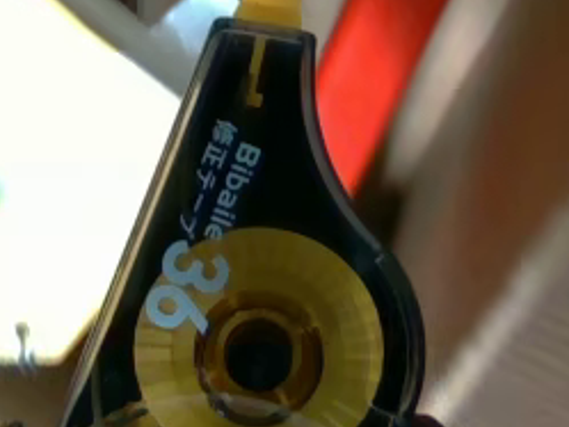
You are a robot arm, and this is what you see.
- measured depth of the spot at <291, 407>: 8cm.
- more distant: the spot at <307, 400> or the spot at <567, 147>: The spot at <567, 147>.
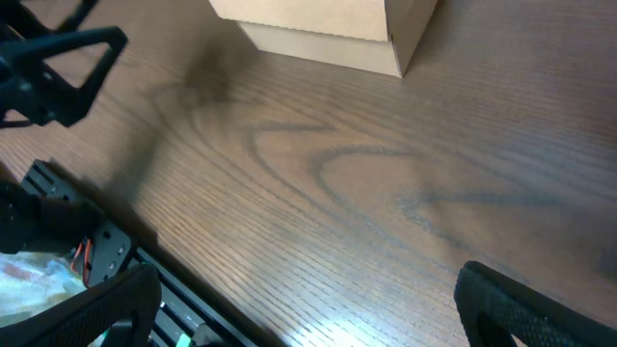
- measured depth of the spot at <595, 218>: 22cm.
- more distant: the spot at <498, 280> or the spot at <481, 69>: The spot at <481, 69>.
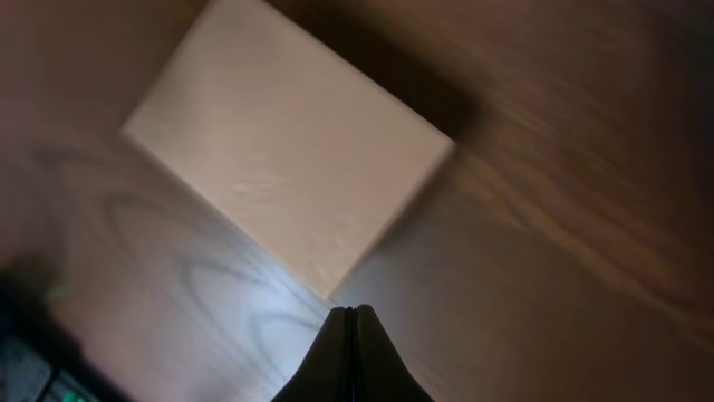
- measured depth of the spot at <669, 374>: 30cm.
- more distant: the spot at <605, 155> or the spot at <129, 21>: The spot at <129, 21>.
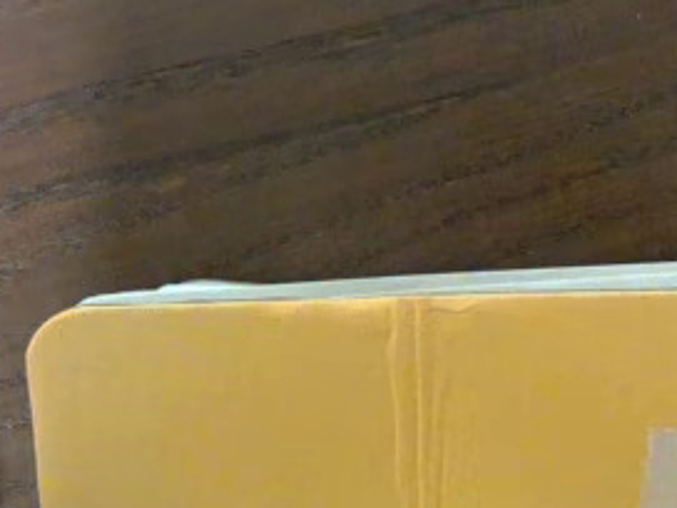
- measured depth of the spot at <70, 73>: 11cm.
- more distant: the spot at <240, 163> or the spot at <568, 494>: The spot at <240, 163>.
